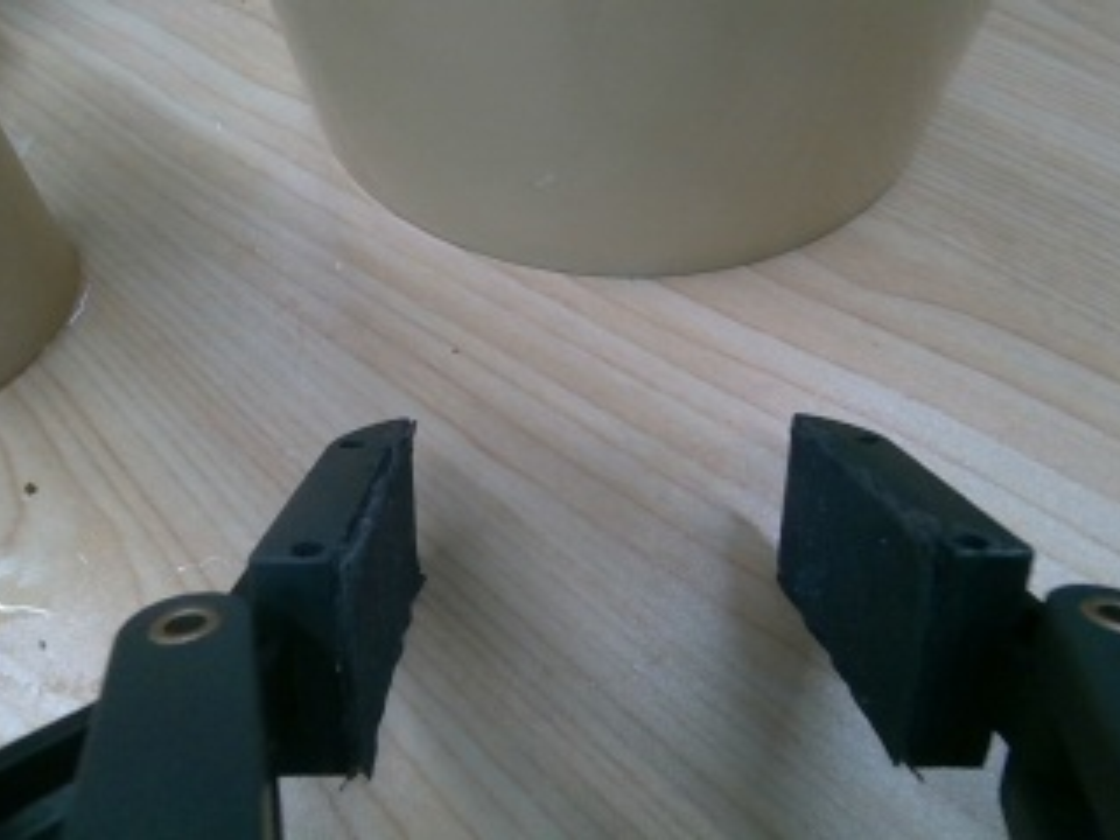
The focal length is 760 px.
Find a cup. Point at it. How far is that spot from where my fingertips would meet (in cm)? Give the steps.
Where the fingertips would meet: pixel (594, 463), depth ≈ 11.2 cm
Cup: pixel (614, 134), depth ≈ 11.2 cm
Ahead = object depth - fingertip depth = 11.2 - 11.2 = 0.0 cm
Right of the fingertips ≈ 0.3 cm
Down from the fingertips ≈ -4.8 cm
Total distance = √(ahead² + right² + down²) = √(0.0² + 0.3² + (-4.8)²) = 4.8 cm
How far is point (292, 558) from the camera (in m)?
0.062
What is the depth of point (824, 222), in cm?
13.8
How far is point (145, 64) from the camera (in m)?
0.173
